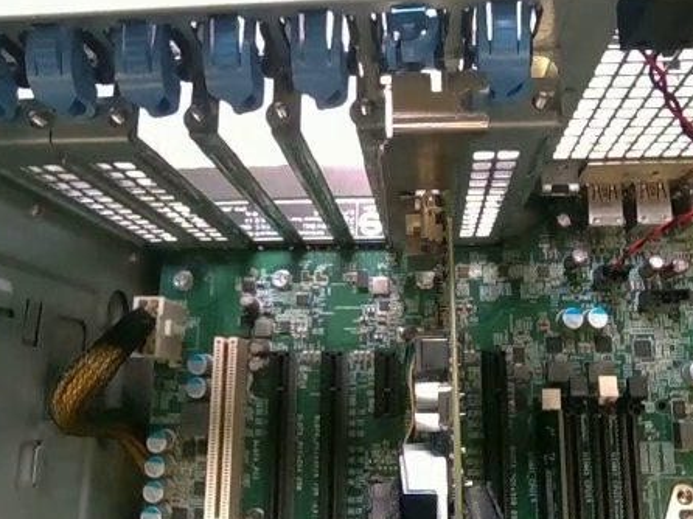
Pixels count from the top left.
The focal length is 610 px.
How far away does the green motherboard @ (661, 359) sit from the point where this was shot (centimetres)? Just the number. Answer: 22
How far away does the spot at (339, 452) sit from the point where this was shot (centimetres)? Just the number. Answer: 23
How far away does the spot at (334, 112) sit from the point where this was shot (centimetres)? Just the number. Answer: 15
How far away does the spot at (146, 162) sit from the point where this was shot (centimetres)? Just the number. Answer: 17
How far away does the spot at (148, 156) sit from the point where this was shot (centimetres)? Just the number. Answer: 16
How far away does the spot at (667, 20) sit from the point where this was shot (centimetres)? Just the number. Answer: 11
